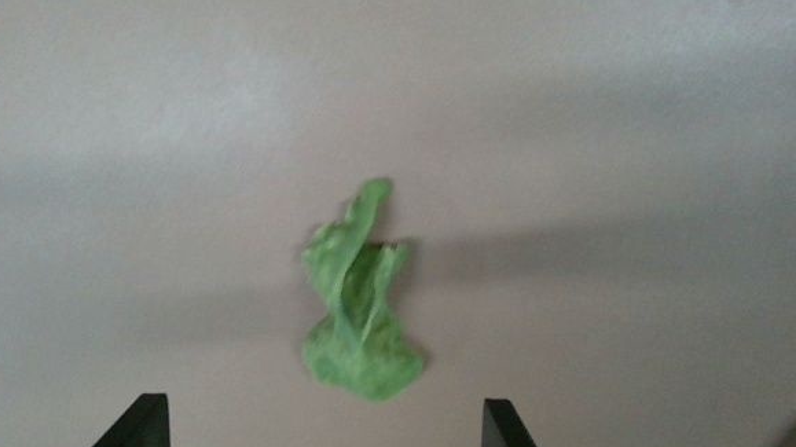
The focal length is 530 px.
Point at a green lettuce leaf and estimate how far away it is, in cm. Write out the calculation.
Position in the image: (354, 351)
Edges: (343, 219), (368, 398)
Size in the image = √((368 - 343)² + (398 - 219)²) = 181 px
Actual size ≈ 10.5 cm
Distance from the camera = focal length · actual size / size in the image = 530 · 10.5 / 181 = 30.7 cm
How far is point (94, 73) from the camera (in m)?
0.313
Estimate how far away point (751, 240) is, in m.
0.301
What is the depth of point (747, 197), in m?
0.296
